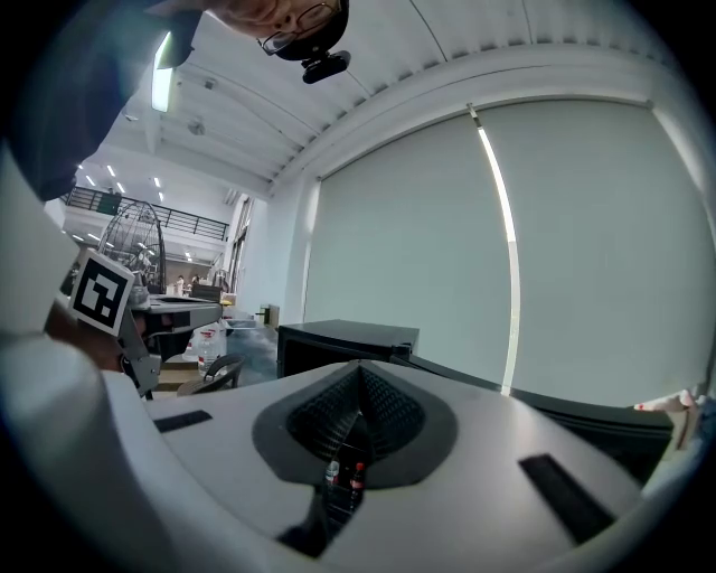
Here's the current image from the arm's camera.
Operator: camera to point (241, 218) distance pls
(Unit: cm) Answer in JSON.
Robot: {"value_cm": 449.0}
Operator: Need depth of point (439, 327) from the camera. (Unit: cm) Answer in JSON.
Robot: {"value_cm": 94.3}
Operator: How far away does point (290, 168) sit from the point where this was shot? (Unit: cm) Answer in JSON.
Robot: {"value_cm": 203.7}
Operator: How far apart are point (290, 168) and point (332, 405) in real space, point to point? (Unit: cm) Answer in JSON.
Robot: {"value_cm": 275.8}
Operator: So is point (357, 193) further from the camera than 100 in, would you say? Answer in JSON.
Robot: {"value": false}
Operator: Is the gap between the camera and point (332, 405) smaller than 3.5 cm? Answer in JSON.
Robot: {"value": false}
